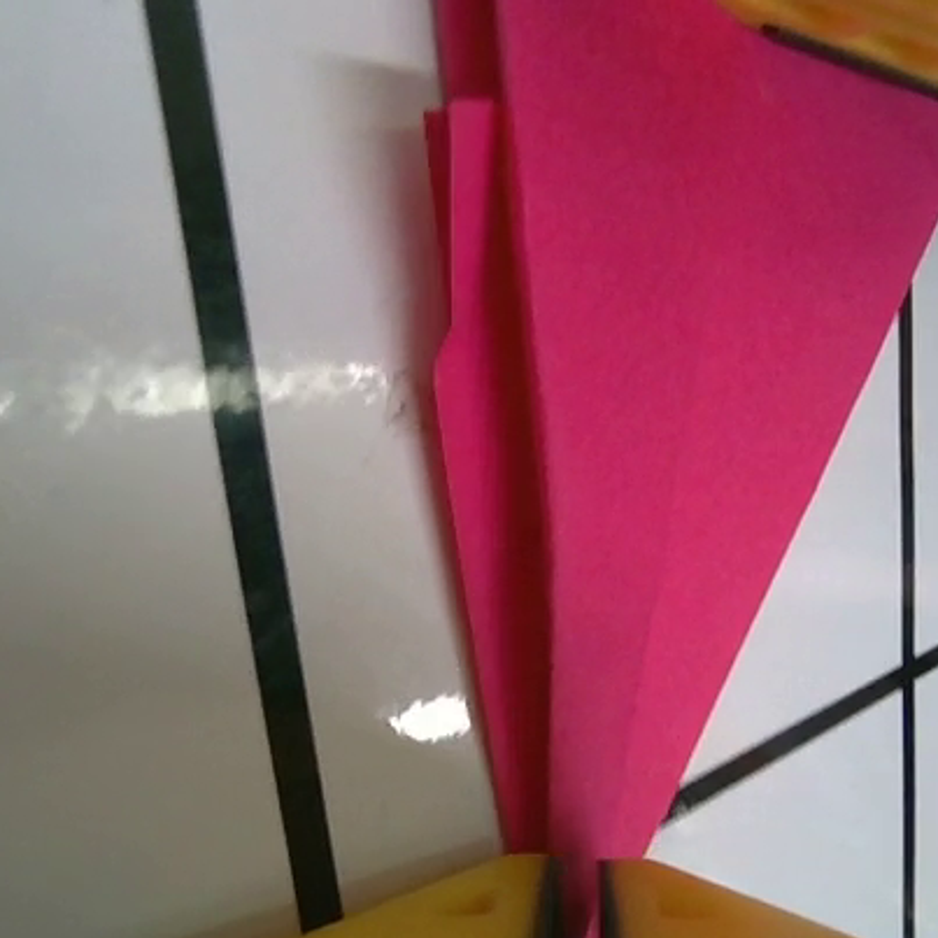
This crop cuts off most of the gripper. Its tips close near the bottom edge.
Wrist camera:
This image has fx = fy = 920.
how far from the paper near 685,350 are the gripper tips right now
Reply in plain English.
The paper near 685,350 lies roughly 5.9 centimeters from the fingertips.
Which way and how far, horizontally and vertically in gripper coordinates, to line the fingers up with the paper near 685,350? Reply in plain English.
The sideways and vertical offset from the gripper's axis to the paper near 685,350 is 1.2 centimeters to the right and 4.9 centimeters up.
